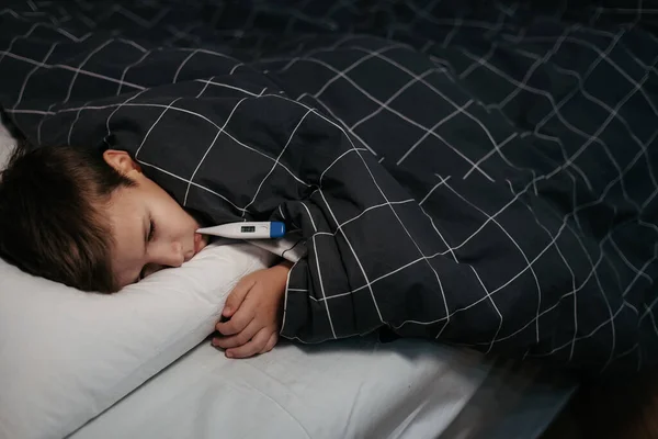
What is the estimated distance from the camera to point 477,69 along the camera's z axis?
94 cm

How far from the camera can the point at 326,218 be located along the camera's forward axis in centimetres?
73

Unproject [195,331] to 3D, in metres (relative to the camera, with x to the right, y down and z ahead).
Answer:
(-0.16, 0.13, 0.69)

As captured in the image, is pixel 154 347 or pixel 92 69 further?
pixel 92 69

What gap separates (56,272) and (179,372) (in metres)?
0.18

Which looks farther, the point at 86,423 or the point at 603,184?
the point at 603,184

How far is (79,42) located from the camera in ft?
3.18

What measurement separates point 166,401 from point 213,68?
484 millimetres

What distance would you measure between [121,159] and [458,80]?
0.50m

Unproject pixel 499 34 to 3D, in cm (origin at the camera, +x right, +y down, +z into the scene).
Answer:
(29, -31, 101)

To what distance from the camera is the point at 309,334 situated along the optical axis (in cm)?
70

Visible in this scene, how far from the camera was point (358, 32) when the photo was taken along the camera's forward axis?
1079 millimetres

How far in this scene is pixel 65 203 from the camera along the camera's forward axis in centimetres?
68

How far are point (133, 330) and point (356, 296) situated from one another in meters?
0.25

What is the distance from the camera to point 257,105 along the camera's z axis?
0.79 meters

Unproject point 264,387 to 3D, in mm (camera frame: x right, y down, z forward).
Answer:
(-73, 191, 671)

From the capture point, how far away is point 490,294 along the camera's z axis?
0.69m

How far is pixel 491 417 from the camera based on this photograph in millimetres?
882

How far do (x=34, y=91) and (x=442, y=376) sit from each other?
29.4 inches

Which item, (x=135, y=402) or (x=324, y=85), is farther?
(x=324, y=85)

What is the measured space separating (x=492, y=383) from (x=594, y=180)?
1.08 ft
